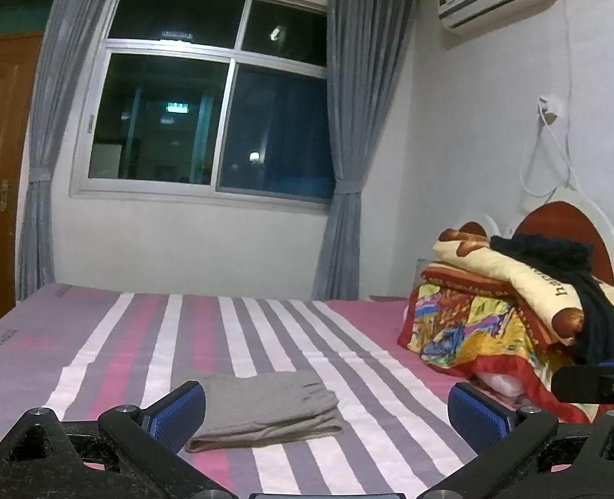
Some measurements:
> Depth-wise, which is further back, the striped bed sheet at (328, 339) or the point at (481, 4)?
the point at (481, 4)
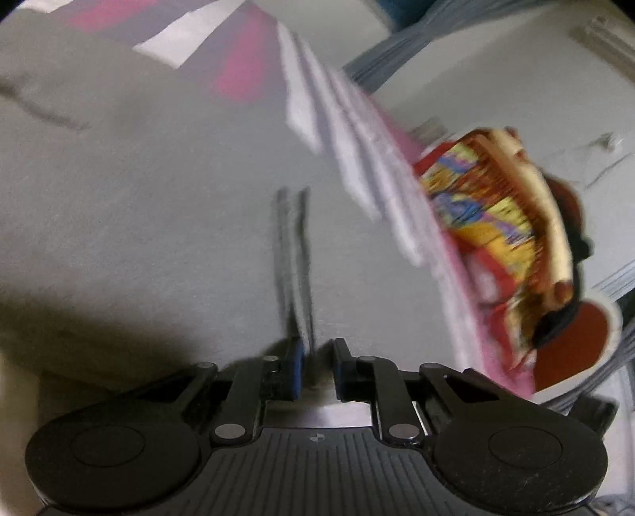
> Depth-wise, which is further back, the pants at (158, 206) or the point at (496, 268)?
the point at (496, 268)
